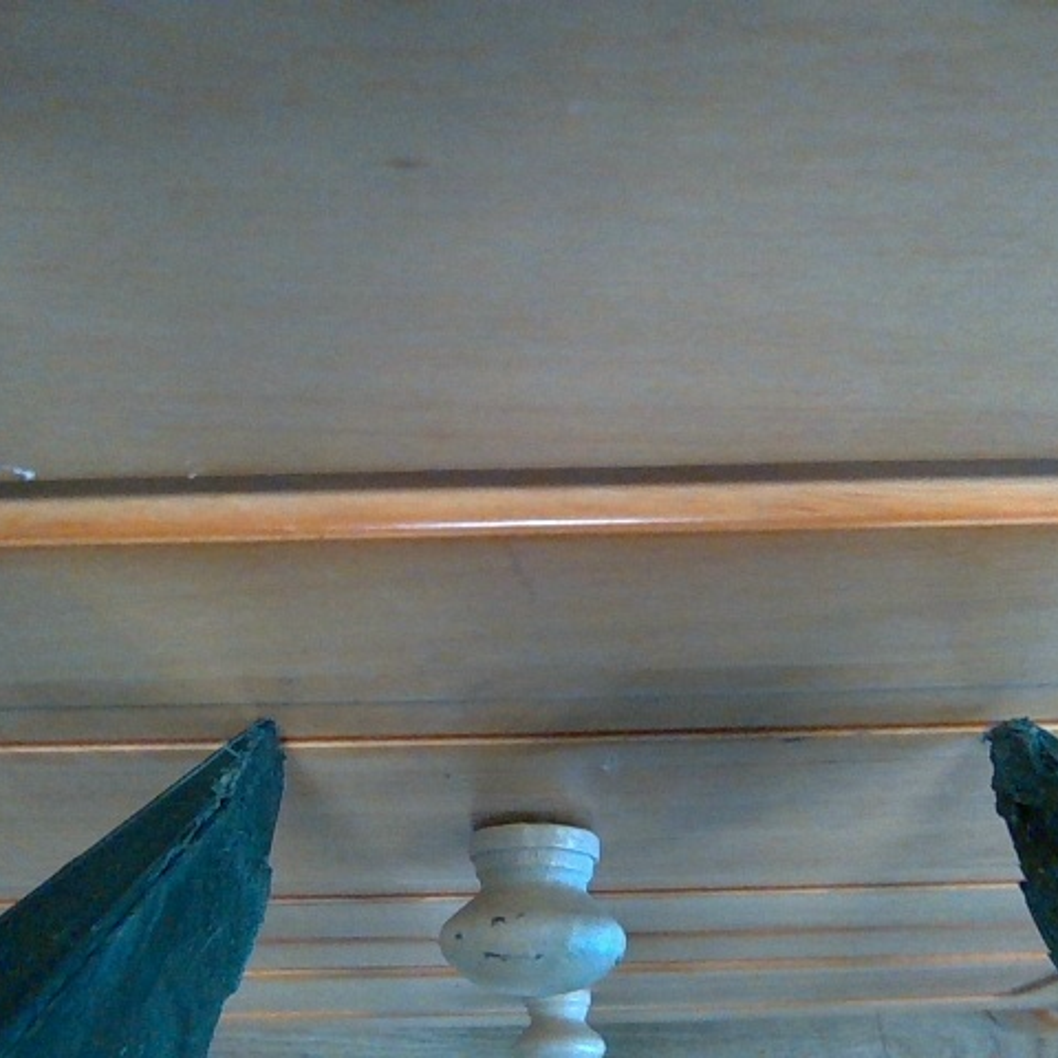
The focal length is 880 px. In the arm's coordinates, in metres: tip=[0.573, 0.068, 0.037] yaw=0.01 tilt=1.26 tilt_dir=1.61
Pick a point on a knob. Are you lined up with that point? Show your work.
Knob: pixel (532, 929)
Going straight down, the gripper lands at: (617, 736)
Offset right in the image ≈ -0.010 m
Offset up in the image ≈ -0.013 m
Image right, in the arm's axes = (cos(yaw), sin(yaw)) = (cos(0.01), sin(0.01)) = (1.000, 0.010)
Image up, in the arm's axes = (-sin(yaw), cos(yaw)) = (-0.010, 1.000)
Move = offset right * image right + offset up * image up = -0.010 * (1.000, 0.010) + (-0.013) * (-0.010, 1.000) = (-0.010, -0.013) m
Goal = tip + move = (0.573, 0.068) + (-0.010, -0.013) = (0.563, 0.055) m
Length of the move = sqrt((-0.010)^2 + (-0.013)^2) = 0.016 m
Lined up (within 0.02 m)? 0.016 < 0.02, so yes
